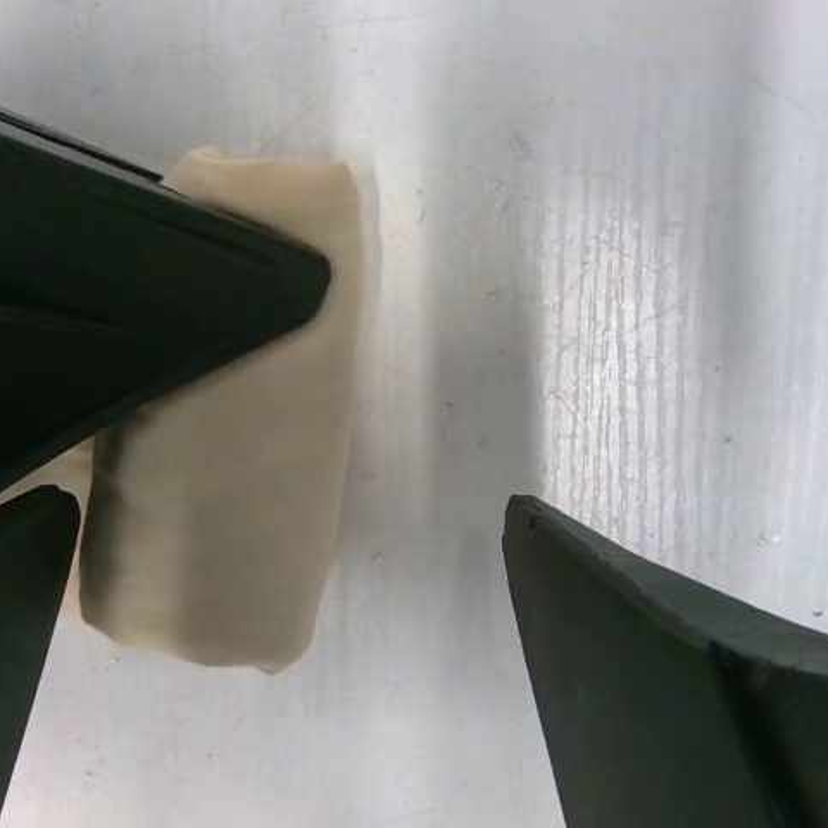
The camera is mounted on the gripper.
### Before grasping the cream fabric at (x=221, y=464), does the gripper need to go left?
Yes.

